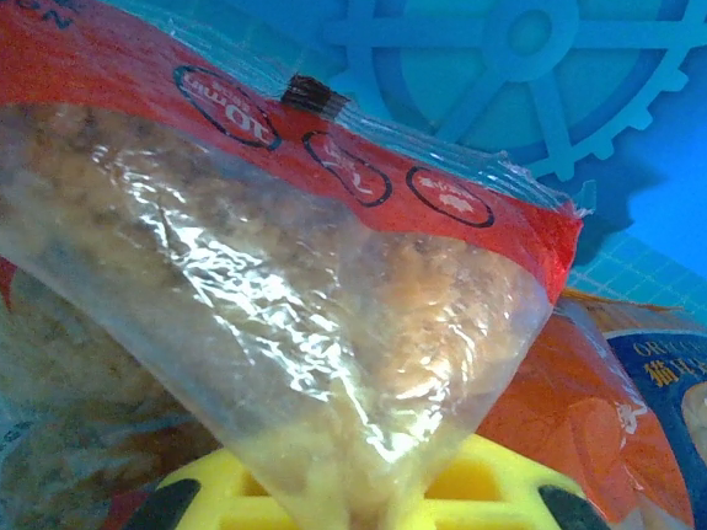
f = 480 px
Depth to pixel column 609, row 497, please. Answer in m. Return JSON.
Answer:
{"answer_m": 0.176}
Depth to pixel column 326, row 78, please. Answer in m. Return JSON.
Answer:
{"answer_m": 0.340}
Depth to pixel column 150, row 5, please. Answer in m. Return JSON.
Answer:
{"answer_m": 0.295}
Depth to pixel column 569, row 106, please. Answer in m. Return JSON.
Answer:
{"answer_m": 0.375}
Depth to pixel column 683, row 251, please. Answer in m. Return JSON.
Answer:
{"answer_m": 0.509}
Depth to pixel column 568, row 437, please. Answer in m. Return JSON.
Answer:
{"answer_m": 0.177}
